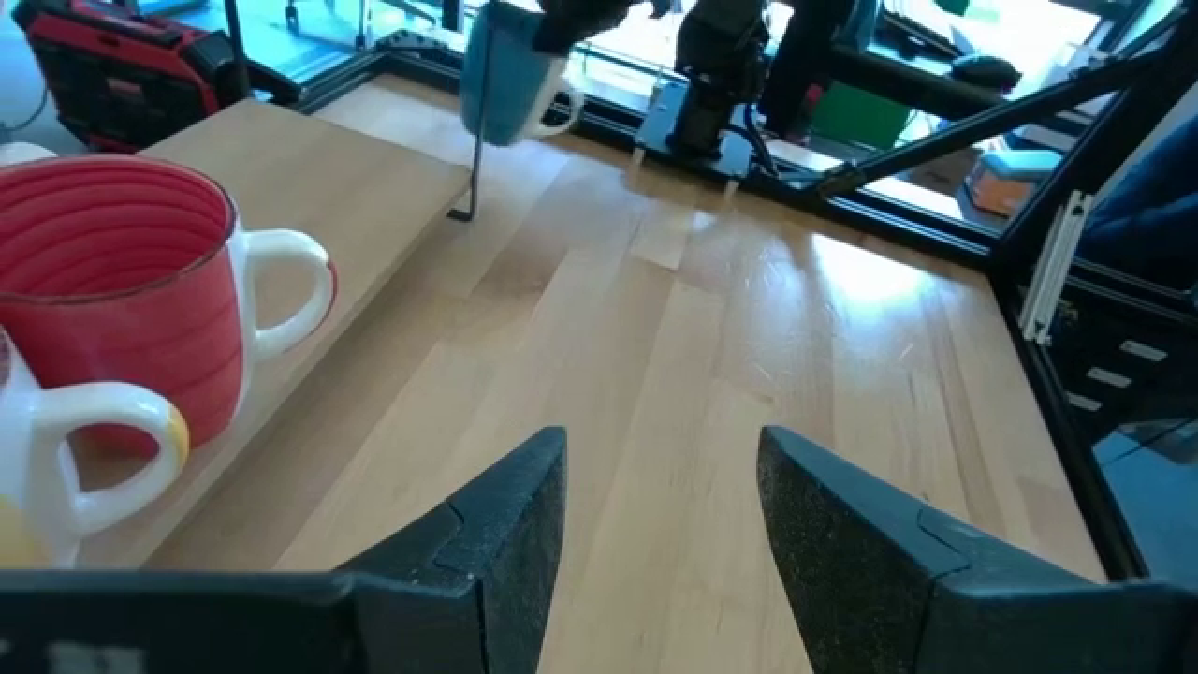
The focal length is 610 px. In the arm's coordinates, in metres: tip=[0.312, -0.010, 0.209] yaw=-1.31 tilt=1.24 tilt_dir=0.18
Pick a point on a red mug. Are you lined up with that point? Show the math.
Red mug: pixel (131, 255)
Going straight down, the gripper lands: below the image
Error right in the image ~ -0.190 m
Error up in the image ~ 0.142 m
Image right, in the arm's axes = (cos(yaw), sin(yaw)) = (cos(-1.31), sin(-1.31)) = (0.258, -0.966)
Image up, in the arm's axes = (-sin(yaw), cos(yaw)) = (0.966, 0.258)
Move = error right * image right + error up * image up = -0.190 * (0.258, -0.966) + 0.142 * (0.966, 0.258) = (0.088, 0.220) m
Target = tip + move = (0.312, -0.010) + (0.088, 0.220) = (0.400, 0.210) m
Length of the move = sqrt(0.088**2 + 0.220**2) = 0.237 m
Lined up (within 0.02 m)? 0.237 >= 0.02, so no
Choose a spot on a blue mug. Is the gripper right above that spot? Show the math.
Blue mug: pixel (526, 77)
Going straight down, the gripper lands: below the image
Error right in the image ~ -0.058 m
Error up in the image ~ 0.428 m
Image right, in the arm's axes = (cos(yaw), sin(yaw)) = (cos(-1.31), sin(-1.31)) = (0.258, -0.966)
Image up, in the arm's axes = (-sin(yaw), cos(yaw)) = (0.966, 0.258)
Move = error right * image right + error up * image up = -0.058 * (0.258, -0.966) + 0.428 * (0.966, 0.258) = (0.398, 0.166) m
Target = tip + move = (0.312, -0.010) + (0.398, 0.166) = (0.710, 0.156) m
Length of the move = sqrt(0.398**2 + 0.166**2) = 0.431 m
Lined up (within 0.02 m)? 0.431 >= 0.02, so no
